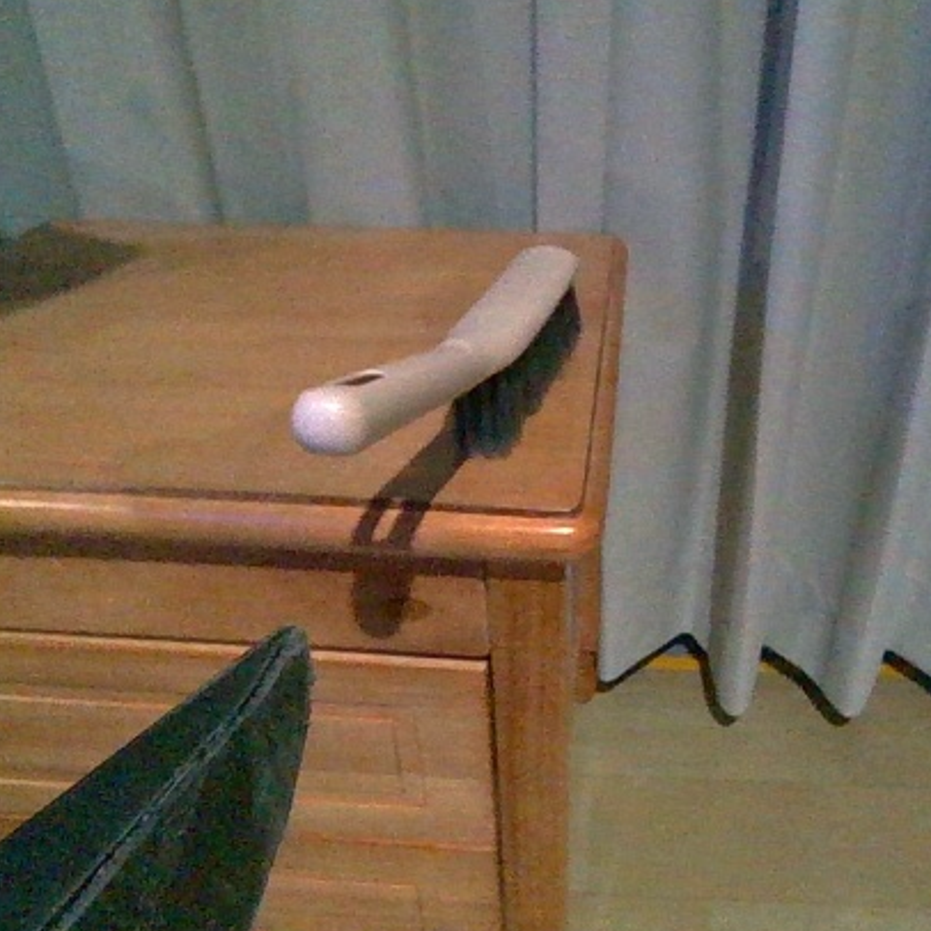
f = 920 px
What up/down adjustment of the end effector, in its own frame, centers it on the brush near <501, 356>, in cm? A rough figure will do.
Down: 10 cm
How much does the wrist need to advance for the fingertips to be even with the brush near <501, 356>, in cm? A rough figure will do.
31 cm
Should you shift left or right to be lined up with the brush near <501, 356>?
Left
